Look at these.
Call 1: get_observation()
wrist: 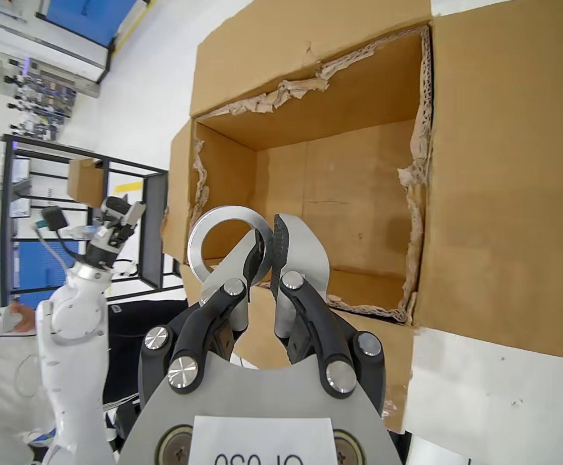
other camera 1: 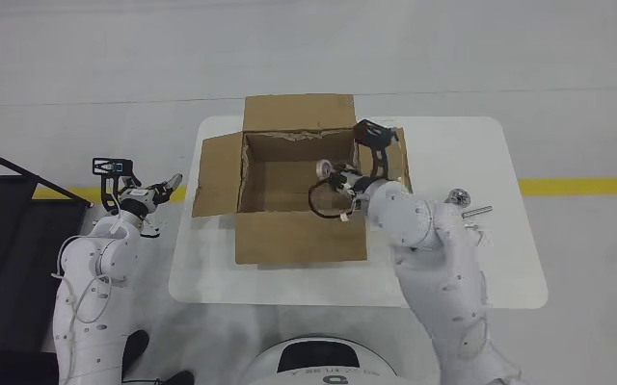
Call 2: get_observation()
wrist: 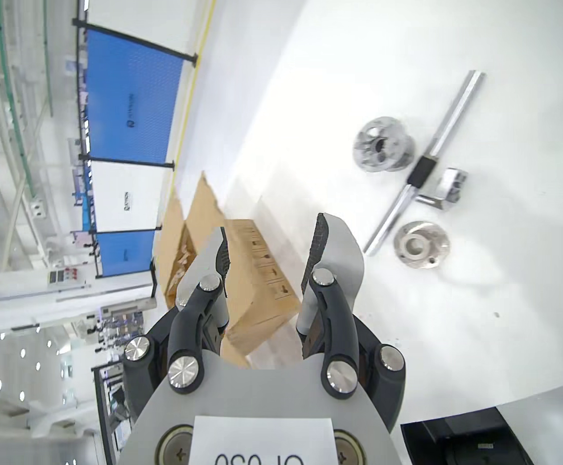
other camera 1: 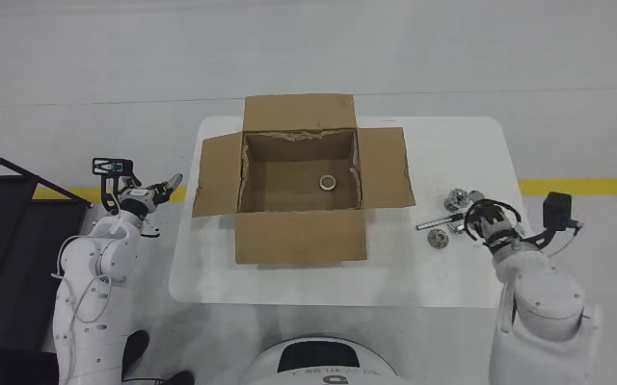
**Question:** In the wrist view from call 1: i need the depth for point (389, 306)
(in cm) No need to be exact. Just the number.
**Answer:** 19

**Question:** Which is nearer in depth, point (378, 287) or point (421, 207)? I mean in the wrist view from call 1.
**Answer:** point (421, 207)

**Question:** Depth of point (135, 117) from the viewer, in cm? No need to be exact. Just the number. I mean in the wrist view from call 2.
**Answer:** 233

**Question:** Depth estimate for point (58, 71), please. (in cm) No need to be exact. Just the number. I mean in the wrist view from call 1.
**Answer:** 292

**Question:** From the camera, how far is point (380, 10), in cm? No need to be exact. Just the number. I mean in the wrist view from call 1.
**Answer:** 16

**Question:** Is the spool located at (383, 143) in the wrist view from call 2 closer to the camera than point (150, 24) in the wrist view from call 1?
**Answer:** Yes.

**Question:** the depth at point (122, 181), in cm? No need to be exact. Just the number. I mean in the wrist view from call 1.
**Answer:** 248

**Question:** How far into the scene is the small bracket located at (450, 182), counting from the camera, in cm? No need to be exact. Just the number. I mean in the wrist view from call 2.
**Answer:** 21

